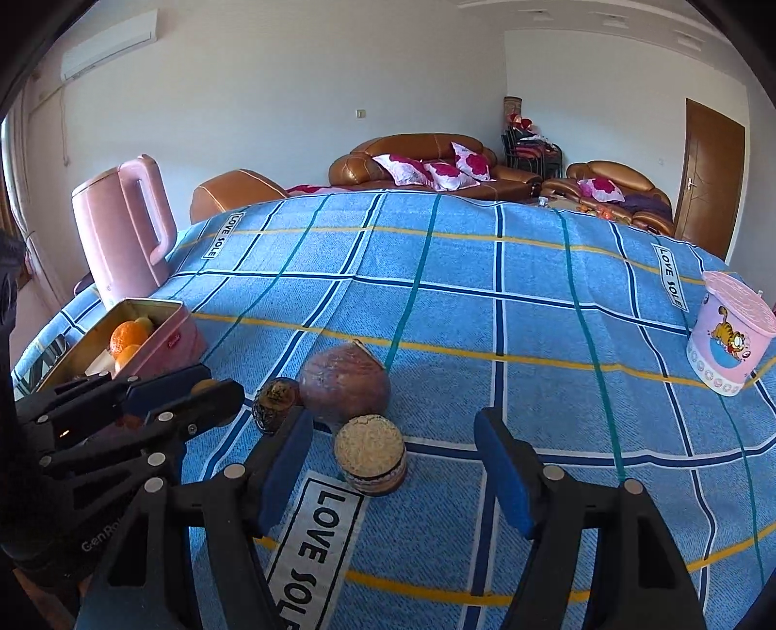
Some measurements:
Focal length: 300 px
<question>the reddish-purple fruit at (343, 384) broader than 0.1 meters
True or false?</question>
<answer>false</answer>
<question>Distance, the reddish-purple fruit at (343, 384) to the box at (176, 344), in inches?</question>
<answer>6.4 inches</answer>
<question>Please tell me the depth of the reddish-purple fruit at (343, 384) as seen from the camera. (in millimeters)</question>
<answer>141 millimeters</answer>
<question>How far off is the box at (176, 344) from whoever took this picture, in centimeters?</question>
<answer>19.7 centimeters</answer>
